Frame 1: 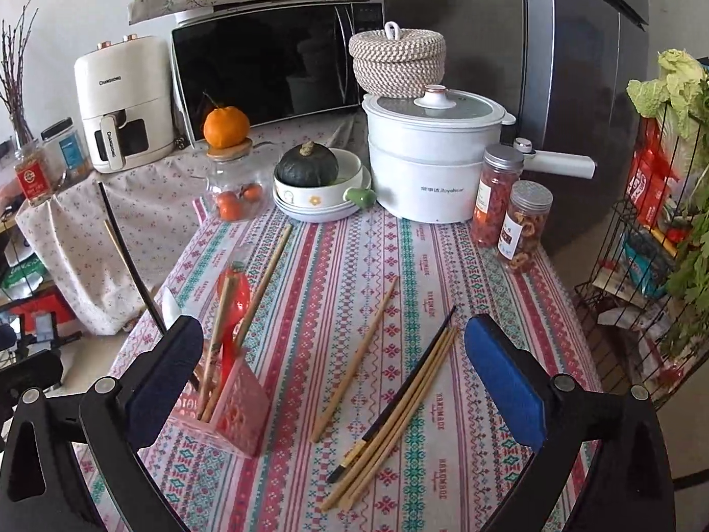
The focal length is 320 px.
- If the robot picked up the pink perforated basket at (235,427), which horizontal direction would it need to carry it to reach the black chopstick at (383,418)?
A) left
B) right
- B)
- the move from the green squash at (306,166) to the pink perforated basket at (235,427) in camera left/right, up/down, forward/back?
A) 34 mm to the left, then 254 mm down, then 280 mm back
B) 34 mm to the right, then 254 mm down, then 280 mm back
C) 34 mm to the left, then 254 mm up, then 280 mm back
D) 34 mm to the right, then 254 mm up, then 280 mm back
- A)
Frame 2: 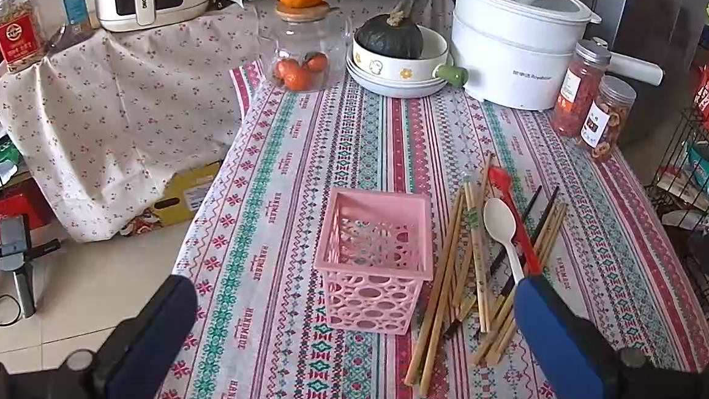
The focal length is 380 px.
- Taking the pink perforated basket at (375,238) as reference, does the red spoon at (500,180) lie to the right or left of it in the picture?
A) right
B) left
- A)
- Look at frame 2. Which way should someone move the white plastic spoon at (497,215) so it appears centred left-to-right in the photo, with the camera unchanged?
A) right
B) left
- B)
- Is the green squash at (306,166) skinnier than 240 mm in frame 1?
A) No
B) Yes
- B)
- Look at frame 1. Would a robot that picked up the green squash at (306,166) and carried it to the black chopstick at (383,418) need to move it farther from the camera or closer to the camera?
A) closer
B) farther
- A)
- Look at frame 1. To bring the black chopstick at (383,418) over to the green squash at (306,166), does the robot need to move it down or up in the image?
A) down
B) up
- B)
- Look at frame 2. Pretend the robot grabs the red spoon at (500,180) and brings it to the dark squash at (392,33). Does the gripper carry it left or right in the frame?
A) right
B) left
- B)
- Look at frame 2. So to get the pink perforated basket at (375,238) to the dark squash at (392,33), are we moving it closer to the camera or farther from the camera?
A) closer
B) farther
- B)
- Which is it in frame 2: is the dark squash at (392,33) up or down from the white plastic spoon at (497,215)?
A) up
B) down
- A)
